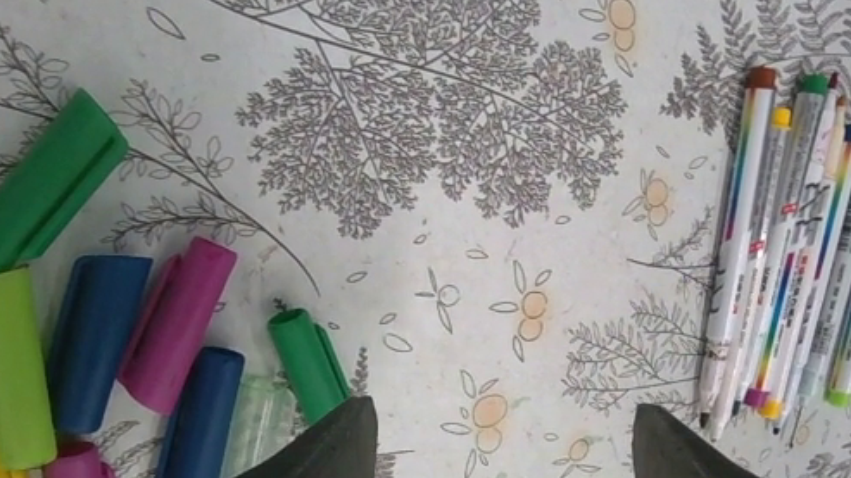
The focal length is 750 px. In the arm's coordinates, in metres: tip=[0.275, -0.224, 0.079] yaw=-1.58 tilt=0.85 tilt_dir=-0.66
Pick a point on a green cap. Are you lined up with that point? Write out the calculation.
Green cap: pixel (6, 237)
Going straight down, the gripper lands at: (363, 339)
Error right in the picture ≈ -0.079 m
Error up in the picture ≈ 0.034 m
Picture right, in the arm's axes = (cos(yaw), sin(yaw)) = (cos(-1.58), sin(-1.58)) = (-0.009, -1.000)
Picture up, in the arm's axes = (-sin(yaw), cos(yaw)) = (1.000, -0.009)
Move = error right * picture right + error up * picture up = -0.079 * (-0.009, -1.000) + 0.034 * (1.000, -0.009) = (0.035, 0.079) m
New position = tip + move = (0.275, -0.224) + (0.035, 0.079) = (0.310, -0.145) m
Length of the move = sqrt(0.035^2 + 0.079^2) = 0.086 m
Lined up (within 0.02 m)? 0.086 >= 0.02, so no
